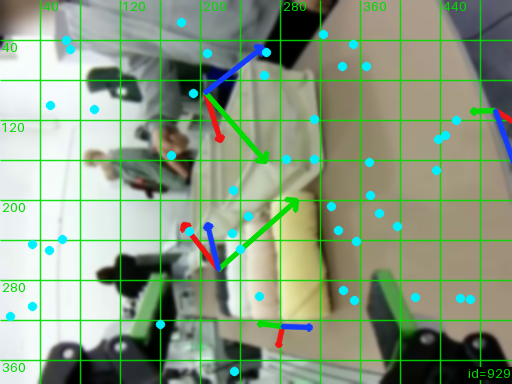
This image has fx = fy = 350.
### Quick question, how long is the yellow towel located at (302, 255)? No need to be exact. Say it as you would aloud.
two hundred ten millimetres

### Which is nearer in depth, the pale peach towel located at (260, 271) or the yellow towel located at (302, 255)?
the yellow towel

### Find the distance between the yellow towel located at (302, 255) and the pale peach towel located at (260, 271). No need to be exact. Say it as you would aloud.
one hundred seventy-nine millimetres

